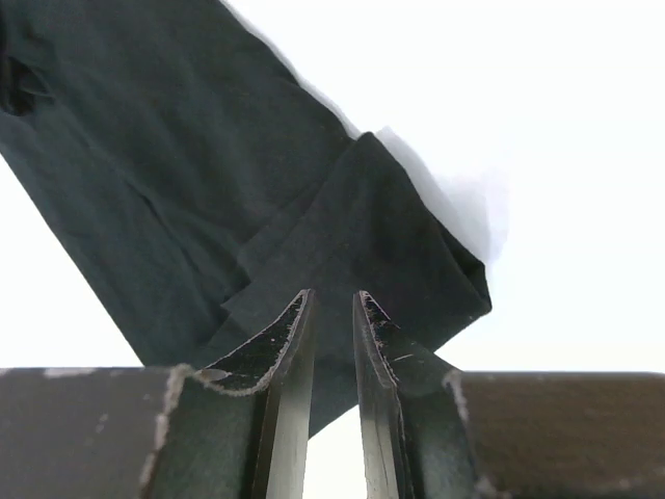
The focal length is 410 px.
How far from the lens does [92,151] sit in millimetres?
282

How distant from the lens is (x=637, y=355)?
5.33 inches

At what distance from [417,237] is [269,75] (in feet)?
0.323

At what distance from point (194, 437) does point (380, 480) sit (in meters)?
0.052

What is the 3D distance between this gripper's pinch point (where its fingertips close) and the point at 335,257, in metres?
0.040

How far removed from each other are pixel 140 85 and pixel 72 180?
130 mm

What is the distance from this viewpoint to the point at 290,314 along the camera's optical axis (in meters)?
0.117

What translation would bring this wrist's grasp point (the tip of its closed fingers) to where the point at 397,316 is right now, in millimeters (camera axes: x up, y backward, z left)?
(-11, -26, -27)

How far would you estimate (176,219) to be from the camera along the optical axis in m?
0.240

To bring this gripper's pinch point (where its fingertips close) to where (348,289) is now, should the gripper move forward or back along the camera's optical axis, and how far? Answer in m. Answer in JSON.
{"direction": "forward", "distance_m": 0.039}

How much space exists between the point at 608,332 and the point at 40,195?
1.356 feet

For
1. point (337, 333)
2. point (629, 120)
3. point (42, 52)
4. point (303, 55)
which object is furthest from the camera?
point (42, 52)

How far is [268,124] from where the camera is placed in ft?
0.613

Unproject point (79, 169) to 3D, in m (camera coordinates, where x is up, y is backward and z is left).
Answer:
(0.061, -0.300, 0.192)

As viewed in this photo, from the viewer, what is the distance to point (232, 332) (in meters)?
0.239

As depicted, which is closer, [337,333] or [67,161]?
[337,333]

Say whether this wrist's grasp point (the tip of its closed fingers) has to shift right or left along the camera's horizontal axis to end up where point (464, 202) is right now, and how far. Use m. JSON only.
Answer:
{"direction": "right", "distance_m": 0.050}

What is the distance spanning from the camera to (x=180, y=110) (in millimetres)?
214

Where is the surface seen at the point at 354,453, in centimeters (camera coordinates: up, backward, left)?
(-11.1, -22.3, -1.0)

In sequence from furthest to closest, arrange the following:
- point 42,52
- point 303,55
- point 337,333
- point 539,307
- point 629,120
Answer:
point 42,52
point 337,333
point 303,55
point 539,307
point 629,120

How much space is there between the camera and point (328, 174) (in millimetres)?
176

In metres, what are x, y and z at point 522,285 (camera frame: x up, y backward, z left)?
(-0.012, -0.150, -0.069)

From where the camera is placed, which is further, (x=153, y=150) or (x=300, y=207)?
(x=153, y=150)

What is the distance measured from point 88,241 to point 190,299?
124 mm

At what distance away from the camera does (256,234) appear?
20.7cm

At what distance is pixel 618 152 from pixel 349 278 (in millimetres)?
111
